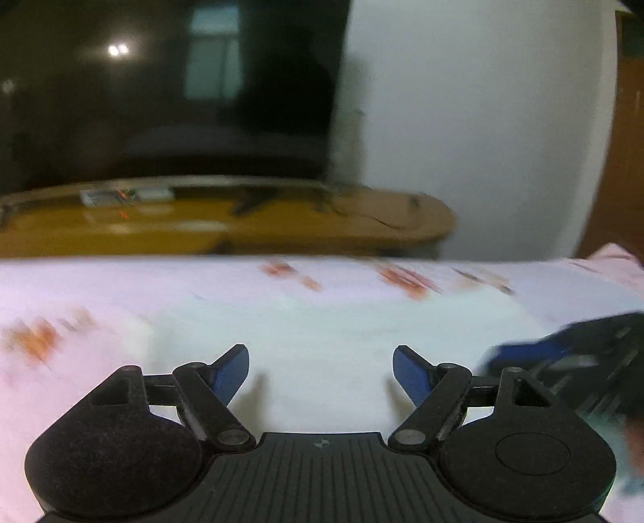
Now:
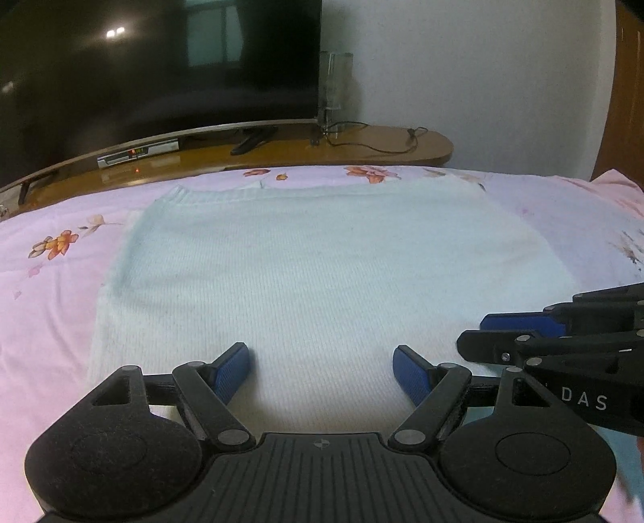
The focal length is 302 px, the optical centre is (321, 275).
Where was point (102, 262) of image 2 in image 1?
hidden
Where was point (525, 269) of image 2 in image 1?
hidden
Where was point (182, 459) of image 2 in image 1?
on the gripper
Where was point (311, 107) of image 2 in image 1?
[318, 170]
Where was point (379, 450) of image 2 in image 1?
on the gripper
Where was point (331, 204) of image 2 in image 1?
[378, 342]
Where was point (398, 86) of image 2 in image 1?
[403, 149]
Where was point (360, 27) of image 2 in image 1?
[372, 83]
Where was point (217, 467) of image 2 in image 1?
on the gripper
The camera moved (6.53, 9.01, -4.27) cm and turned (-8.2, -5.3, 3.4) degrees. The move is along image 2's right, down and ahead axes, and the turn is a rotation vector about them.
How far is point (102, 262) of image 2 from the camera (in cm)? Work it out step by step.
In image 1: hidden, so can't triangulate
Estimated depth ≈ 21.4 cm
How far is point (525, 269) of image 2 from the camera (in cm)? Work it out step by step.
In image 1: hidden, so can't triangulate
Estimated depth ≈ 23.2 cm
